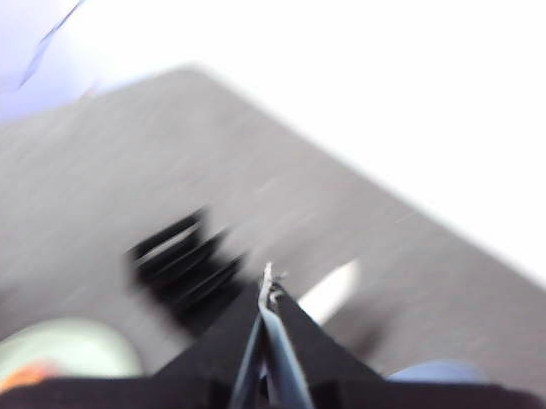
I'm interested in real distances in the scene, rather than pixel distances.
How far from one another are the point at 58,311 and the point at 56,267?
73 millimetres

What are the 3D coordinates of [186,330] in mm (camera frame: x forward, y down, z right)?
(588, 165, -113)

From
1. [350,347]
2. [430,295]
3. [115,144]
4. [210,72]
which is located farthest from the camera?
[210,72]

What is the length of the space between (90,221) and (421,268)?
1.742 feet

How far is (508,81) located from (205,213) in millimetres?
496

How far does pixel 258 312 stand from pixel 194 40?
40.56 inches

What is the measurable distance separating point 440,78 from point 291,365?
28.31 inches

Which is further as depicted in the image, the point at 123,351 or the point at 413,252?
the point at 413,252

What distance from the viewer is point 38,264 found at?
2.066 feet

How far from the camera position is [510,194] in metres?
0.72

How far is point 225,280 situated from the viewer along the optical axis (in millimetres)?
629

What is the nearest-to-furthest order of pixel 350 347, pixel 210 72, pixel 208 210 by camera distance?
1. pixel 350 347
2. pixel 208 210
3. pixel 210 72

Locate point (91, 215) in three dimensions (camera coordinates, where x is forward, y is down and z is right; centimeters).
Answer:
(70.7, 1.7, -28.6)

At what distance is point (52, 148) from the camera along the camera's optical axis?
797 millimetres

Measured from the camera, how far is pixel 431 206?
2.738 feet

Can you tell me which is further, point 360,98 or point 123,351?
point 360,98

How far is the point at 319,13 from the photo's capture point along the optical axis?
0.81 m

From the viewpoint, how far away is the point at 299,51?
874mm

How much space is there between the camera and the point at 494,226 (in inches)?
30.38

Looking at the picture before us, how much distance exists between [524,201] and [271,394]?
2.372 feet

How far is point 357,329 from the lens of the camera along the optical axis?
2.090 ft

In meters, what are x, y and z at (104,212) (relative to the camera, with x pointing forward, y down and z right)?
(0.716, 0.013, -0.269)
